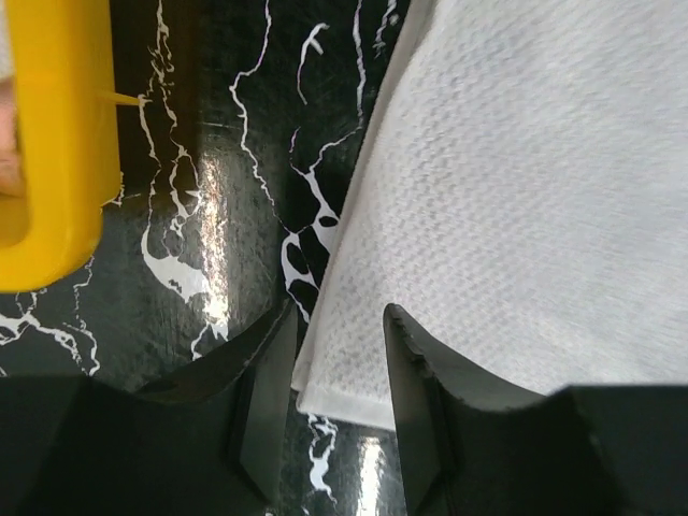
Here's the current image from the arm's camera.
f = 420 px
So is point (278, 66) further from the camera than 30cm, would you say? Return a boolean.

False

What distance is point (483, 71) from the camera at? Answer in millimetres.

157mm

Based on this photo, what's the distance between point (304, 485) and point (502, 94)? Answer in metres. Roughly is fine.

0.20m

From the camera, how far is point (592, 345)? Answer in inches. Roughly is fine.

8in

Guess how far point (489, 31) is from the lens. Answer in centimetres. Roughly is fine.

15cm

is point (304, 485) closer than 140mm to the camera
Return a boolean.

False

